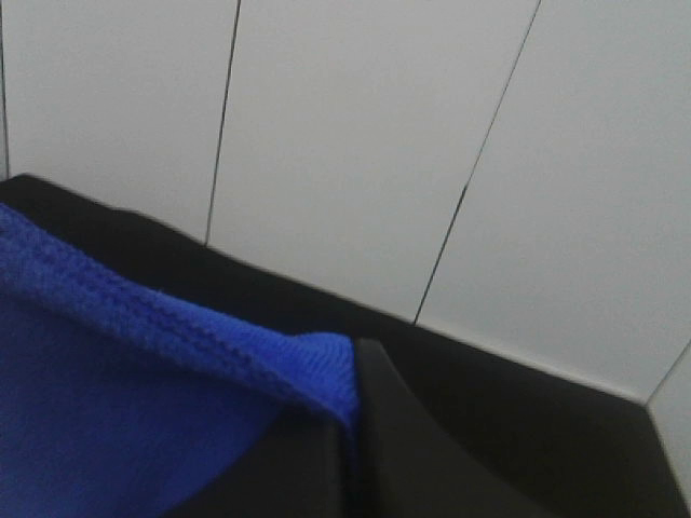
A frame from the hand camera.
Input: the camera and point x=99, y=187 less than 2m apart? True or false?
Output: true
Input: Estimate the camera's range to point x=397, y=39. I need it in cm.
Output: around 71.4cm
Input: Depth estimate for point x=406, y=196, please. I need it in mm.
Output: around 807mm
